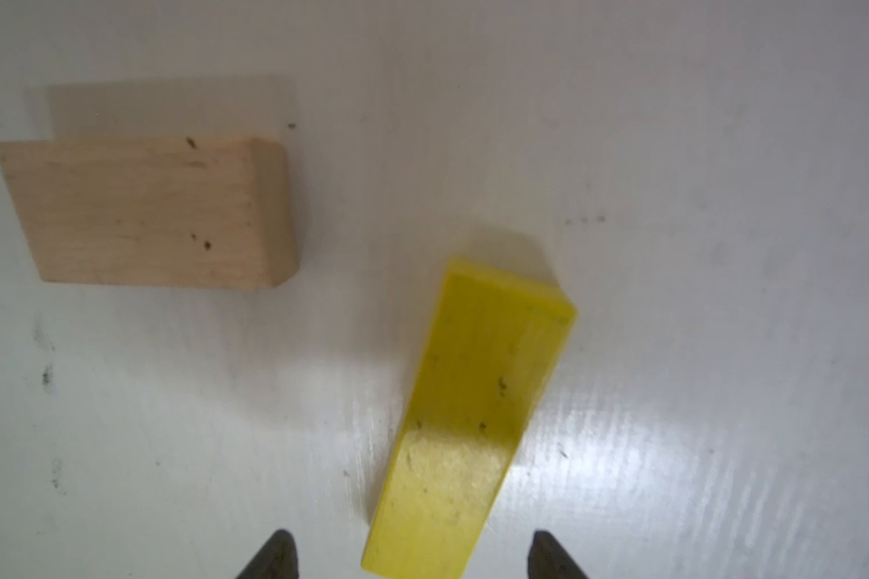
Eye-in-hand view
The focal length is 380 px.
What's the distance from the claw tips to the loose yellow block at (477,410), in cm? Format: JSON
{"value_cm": 3.9}

